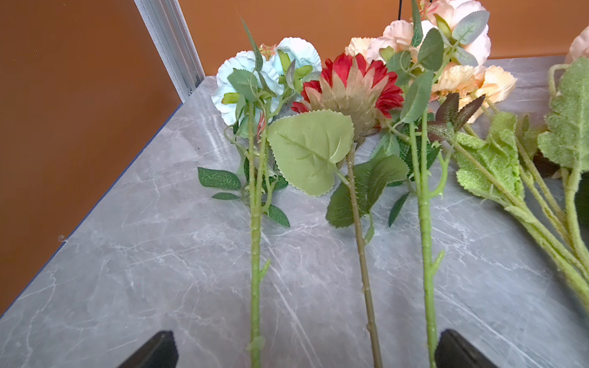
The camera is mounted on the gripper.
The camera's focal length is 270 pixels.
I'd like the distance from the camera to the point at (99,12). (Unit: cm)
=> 33.6 centimeters from the camera.
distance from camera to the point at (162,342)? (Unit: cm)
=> Around 8.6 centimeters.
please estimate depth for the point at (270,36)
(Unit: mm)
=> Maybe 424 millimeters.
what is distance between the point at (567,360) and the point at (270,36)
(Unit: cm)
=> Estimated: 45.1 centimeters.
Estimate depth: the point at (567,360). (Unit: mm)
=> Close to 130 millimeters.
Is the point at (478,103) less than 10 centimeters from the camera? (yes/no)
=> no
